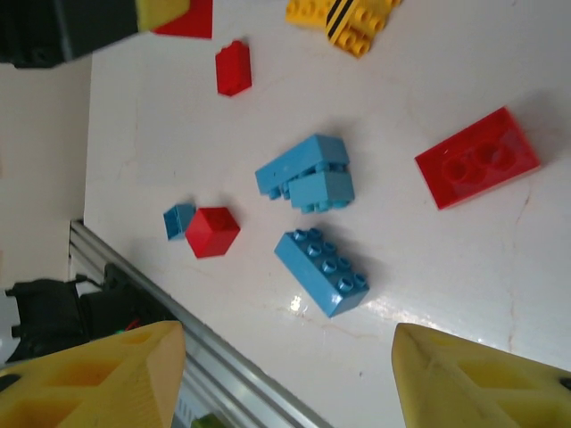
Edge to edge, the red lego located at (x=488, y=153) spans 31 mm.
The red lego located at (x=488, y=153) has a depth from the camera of 167 mm.
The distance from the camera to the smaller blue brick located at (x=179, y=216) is 366 mm.
